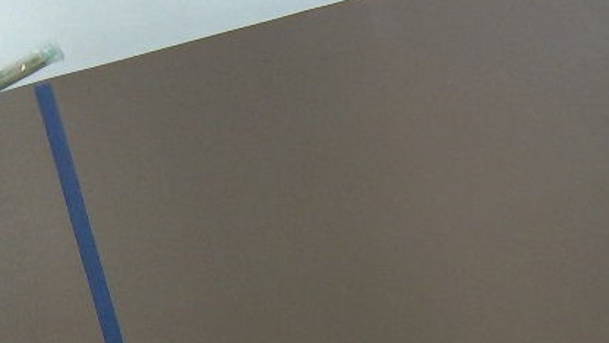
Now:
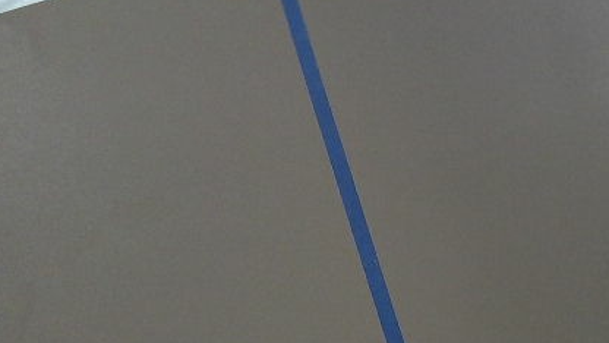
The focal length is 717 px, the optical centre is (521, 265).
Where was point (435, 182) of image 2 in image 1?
[205, 332]
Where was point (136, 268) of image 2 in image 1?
out of view
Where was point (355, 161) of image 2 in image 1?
[122, 312]
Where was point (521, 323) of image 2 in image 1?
out of view
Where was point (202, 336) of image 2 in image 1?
out of view
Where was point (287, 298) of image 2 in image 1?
out of view
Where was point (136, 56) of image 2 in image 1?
out of view
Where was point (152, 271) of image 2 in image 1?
out of view
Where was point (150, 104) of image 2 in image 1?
out of view
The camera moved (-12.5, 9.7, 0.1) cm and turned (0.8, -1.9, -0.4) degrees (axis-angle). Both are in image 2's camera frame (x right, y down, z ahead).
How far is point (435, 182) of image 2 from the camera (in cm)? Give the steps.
Same point in image 1: (205, 332)
Lens distortion: small
Without the rotation = (205, 332) rotated by (-0.8, 1.9, 0.4) degrees = (232, 339)
Disparity in x = 232 − 435 = -203 px
Pixels from centre = 232 − 521 = -289 px
Depth = (focal length × move right − pixels from centre × move ahead) ÷ disparity = (717 × (-12.5) − (-289) × 0.1) ÷ (-203) = (-8962.5 − (-28.9)) ÷ (-203) = -8933.6 ÷ (-203) = 44.0 cm
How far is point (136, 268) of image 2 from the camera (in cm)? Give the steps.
Same point in image 1: out of view, so can't triangulate
Depth by eye ≈ 41.8 cm
